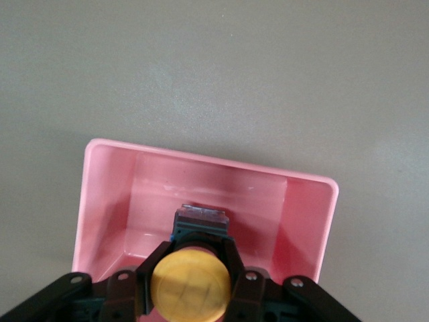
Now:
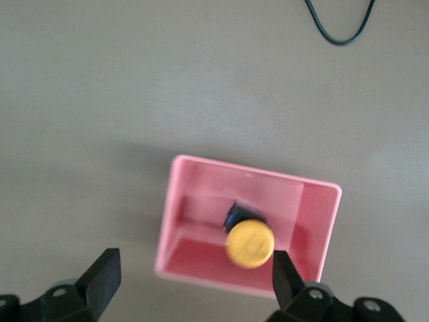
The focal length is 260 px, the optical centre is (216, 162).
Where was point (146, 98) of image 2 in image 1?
[73, 69]
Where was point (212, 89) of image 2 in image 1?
[162, 55]
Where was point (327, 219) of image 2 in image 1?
[319, 228]
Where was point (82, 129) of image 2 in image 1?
out of view
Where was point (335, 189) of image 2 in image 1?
[330, 186]
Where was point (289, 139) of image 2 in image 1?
[266, 120]
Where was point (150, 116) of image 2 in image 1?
[80, 93]
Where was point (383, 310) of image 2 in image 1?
on the gripper
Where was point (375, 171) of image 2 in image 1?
[381, 160]
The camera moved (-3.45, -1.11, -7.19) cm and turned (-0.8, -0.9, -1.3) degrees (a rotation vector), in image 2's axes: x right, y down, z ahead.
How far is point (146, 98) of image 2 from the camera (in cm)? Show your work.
In image 1: (73, 69)
Lens distortion: small
With the camera's turn undone = (73, 69) rotated by (0.8, 0.9, 1.3) degrees = (80, 63)
Shift in x = 80 - 146 = -66 px
Pixels from centre = 80 - 216 = -136 px
Depth = (focal length · move right - pixels from centre · move ahead) / shift = (260 · (-3.45) - (-136) · (-7.19)) / (-66) = (-897 - 977.84) / (-66) = -1874.84 / (-66) = 28.4 cm
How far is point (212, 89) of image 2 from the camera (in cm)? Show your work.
In image 1: (162, 55)
Lens distortion: small
With the camera's turn undone = (162, 55) rotated by (0.8, 0.9, 1.3) degrees = (168, 50)
Shift in x = 168 - 212 = -44 px
Pixels from centre = 168 - 216 = -48 px
Depth = (focal length · move right - pixels from centre · move ahead) / shift = (260 · (-3.45) - (-48) · (-7.19)) / (-44) = (-897 - 345.12) / (-44) = -1242.12 / (-44) = 28.2 cm
